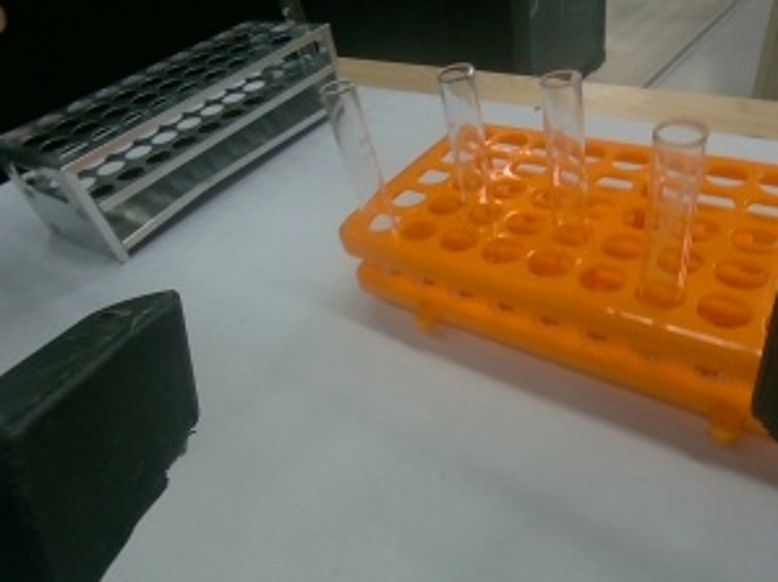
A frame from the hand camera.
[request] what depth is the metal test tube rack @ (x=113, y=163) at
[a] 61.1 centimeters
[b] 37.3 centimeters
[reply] b
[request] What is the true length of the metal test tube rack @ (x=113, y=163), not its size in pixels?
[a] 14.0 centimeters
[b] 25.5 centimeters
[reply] b
